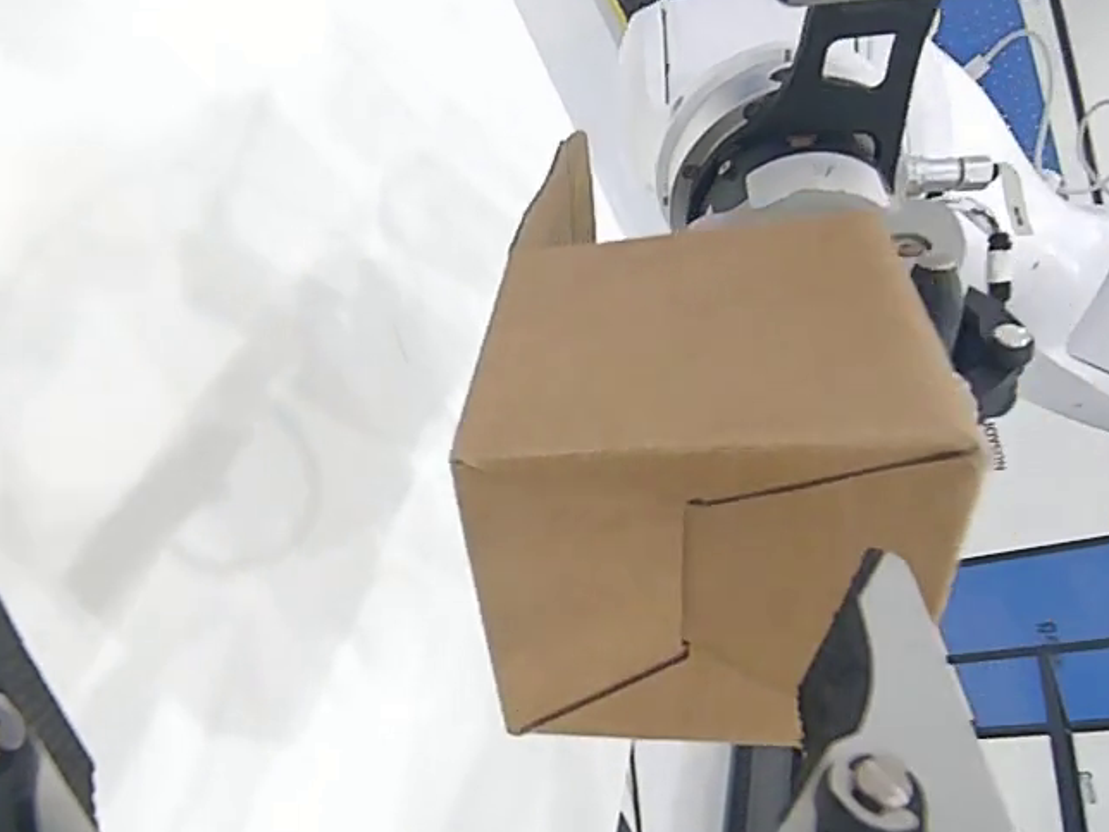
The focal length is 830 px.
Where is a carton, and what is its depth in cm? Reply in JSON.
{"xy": [715, 422], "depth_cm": 12.7}
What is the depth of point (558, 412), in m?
0.14
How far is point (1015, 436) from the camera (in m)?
3.28
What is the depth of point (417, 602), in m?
0.38
